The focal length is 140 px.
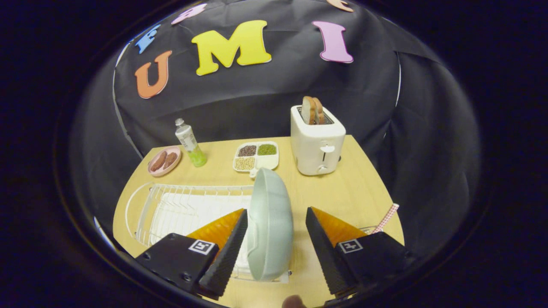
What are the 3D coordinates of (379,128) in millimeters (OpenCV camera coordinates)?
(650, -210, 681)

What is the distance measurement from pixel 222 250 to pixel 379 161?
105.2 cm

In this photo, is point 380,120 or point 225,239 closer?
point 225,239

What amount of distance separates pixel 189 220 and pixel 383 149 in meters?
1.103

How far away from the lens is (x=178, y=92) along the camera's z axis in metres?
0.470

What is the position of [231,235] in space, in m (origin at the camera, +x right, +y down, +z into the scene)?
(-0.037, 0.071, 0.089)

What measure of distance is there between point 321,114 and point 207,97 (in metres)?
0.518

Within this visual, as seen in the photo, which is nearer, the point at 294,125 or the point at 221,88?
the point at 294,125

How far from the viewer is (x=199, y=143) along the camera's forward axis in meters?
0.644

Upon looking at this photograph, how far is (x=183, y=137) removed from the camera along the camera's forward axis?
0.379m

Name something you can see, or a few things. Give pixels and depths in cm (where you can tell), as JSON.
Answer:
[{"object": "pale green plate", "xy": [270, 222]}, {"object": "red-and-white checked handle", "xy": [388, 217]}, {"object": "white wire dish rack", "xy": [184, 205]}, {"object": "small bottle", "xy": [190, 143], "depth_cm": 40.8}, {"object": "white toaster", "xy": [317, 147], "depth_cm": 34.1}, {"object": "wooden table", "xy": [355, 188], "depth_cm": 36.1}]

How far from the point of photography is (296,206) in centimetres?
33.4

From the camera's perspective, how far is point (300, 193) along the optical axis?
0.372m

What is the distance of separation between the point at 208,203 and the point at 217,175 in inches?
5.13

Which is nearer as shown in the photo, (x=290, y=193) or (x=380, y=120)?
(x=290, y=193)

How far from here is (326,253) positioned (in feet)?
0.220

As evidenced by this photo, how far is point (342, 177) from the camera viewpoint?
40.4 cm

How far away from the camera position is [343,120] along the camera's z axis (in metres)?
0.656
